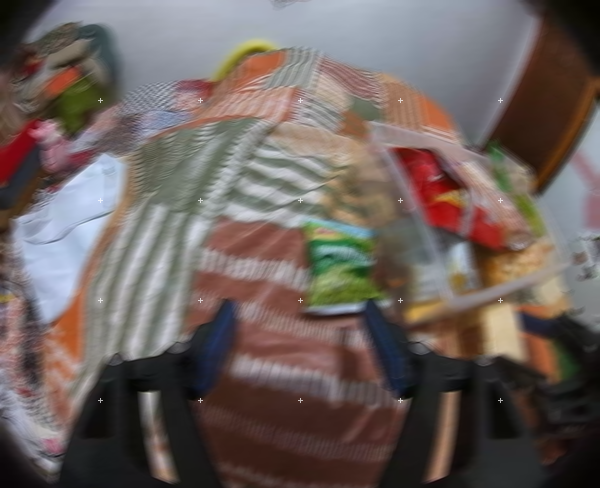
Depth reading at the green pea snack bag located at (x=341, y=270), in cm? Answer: 14.8
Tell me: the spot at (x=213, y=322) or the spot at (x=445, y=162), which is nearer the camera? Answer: spot at (x=213, y=322)
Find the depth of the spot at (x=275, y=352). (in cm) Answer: 13.4
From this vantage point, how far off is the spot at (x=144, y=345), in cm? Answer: 13.4
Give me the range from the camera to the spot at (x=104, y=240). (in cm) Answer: 23.7
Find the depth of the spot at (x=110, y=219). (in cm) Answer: 26.3
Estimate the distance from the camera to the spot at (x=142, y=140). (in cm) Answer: 56.5
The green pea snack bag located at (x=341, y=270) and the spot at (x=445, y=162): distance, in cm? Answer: 11.4
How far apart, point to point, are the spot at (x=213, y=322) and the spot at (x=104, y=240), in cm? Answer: 28.3
